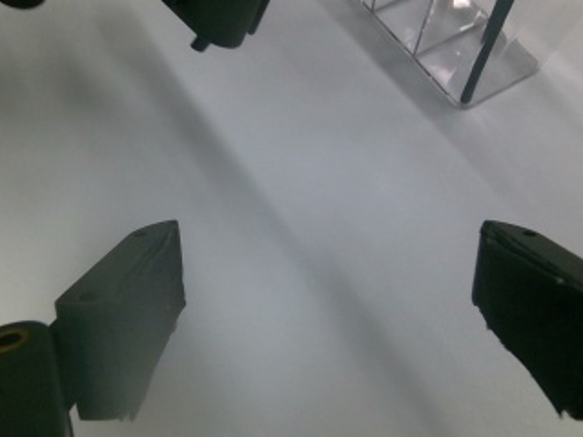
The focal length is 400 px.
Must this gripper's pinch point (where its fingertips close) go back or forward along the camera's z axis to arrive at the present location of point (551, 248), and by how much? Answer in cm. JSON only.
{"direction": "back", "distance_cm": 3.3}

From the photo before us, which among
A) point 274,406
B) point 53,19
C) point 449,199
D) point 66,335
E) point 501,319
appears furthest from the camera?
point 53,19

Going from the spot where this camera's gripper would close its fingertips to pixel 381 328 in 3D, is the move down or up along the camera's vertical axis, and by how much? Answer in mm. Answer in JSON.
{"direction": "down", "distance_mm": 41}

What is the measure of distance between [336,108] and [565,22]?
113mm

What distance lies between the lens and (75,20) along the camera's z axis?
0.246 m

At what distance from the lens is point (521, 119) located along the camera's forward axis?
0.205 metres

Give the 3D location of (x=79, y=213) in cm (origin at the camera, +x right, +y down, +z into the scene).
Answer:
(-10.5, -0.2, 19.6)

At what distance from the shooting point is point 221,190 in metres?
0.197

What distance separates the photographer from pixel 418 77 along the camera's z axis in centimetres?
21.8

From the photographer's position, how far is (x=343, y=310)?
172 millimetres

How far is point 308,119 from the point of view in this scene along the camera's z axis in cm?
21.0

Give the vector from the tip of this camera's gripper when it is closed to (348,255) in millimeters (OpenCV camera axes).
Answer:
(16, 11, 69)

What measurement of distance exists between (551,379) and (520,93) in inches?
7.27

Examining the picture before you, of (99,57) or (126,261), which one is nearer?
(126,261)

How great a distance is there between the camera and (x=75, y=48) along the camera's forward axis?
237 mm

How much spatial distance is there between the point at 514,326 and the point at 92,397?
8.3 cm

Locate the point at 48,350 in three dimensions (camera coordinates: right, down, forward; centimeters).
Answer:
(-3.7, 2.0, 6.0)

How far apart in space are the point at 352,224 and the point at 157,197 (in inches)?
3.80

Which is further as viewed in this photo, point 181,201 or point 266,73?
point 266,73

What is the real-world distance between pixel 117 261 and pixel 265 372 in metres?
0.106

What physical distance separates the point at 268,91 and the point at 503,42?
0.379 ft

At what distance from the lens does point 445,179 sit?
0.194 m

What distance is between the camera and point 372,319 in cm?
17.0

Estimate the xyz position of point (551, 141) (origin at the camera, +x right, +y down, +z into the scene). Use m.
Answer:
(0.132, -0.039, 0.199)

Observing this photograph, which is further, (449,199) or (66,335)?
(449,199)

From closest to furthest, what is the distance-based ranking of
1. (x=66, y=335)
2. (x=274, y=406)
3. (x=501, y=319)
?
(x=66, y=335) < (x=501, y=319) < (x=274, y=406)

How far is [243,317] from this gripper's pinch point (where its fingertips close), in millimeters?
77
